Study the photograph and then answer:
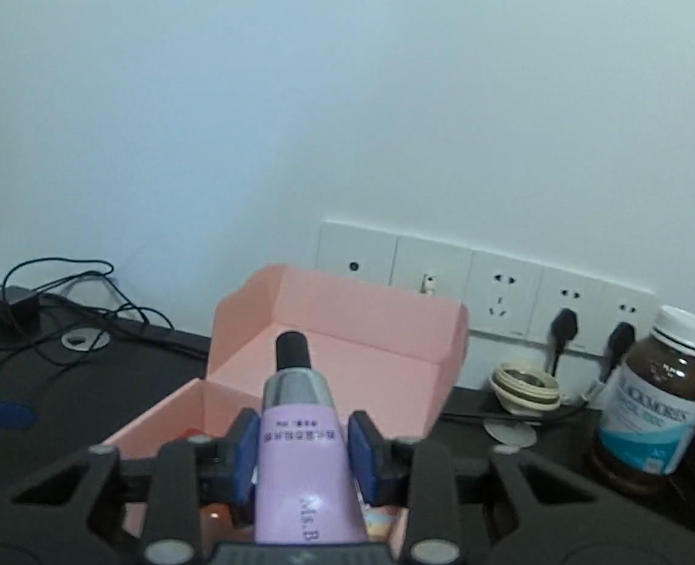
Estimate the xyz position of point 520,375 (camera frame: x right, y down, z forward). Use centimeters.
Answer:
(20.5, 10.5, 49.5)

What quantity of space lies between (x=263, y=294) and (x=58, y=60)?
489 mm

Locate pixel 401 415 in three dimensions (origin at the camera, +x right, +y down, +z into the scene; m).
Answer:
(0.039, 0.093, 0.306)

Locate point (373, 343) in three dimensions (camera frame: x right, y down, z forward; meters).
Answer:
(0.023, 0.053, 0.392)

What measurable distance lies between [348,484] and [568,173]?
46.6 centimetres

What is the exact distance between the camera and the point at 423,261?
1.624ft

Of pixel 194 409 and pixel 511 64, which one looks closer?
pixel 194 409

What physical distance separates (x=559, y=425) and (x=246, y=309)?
14.09 inches

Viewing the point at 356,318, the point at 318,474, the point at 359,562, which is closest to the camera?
the point at 359,562

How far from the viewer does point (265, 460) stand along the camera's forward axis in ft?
0.38

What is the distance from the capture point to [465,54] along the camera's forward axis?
448 millimetres

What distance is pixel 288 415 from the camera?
0.13 metres

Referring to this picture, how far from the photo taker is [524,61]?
0.44 metres

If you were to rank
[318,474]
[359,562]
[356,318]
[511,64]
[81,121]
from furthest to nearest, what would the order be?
[81,121] → [511,64] → [356,318] → [318,474] → [359,562]

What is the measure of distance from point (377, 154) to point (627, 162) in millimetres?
300

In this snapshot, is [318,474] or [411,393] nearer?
[318,474]

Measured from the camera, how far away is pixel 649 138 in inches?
17.10

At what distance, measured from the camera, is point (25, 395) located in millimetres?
328

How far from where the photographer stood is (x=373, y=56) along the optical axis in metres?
0.46

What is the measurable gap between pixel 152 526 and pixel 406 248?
45.4 cm

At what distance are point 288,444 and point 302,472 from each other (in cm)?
1.1

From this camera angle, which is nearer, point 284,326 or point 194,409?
point 194,409

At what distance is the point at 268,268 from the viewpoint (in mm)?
402
